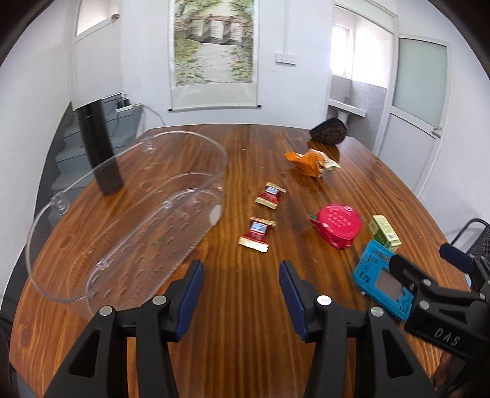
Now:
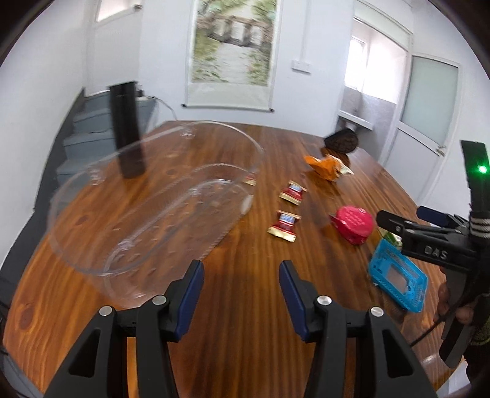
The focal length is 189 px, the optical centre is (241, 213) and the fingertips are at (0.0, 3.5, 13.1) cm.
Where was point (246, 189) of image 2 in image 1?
[218, 196]
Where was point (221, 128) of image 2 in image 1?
[190, 136]
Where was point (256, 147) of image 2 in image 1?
[221, 152]
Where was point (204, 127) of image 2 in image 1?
[174, 136]
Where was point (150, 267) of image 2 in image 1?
[122, 286]
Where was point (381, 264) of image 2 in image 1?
[370, 268]
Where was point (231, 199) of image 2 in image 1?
[202, 209]
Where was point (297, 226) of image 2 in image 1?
[272, 234]
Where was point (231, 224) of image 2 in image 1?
[199, 237]
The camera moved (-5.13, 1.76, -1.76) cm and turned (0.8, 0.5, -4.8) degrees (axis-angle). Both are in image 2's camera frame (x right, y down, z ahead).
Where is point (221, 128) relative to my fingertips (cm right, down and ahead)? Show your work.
Same point in image 1: (190, 136)
Lens distortion: too large to triangulate
Depth ≈ 31.1 cm
Right of the camera ≈ -3.5 cm
Down from the camera ≈ -15.3 cm
From the fingertips = (right, down, depth) - fingertips = (-3.5, -15.3, 31.1) - (0.0, 3.5, 13.1) = (-3.5, -18.8, 18.0) cm
If I closed now, would that point be between the fingertips? no
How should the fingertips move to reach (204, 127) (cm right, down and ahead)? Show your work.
Same point in image 1: (174, 136)
Lens distortion: too large to triangulate
Depth ≈ 29.4 cm
Right of the camera ≈ -6.3 cm
Down from the camera ≈ -14.8 cm
From the fingertips = (right, down, depth) - fingertips = (-6.3, -14.8, 29.4) - (0.0, 3.5, 13.1) = (-6.3, -18.3, 16.3) cm
If I closed now, would that point be between the fingertips? no
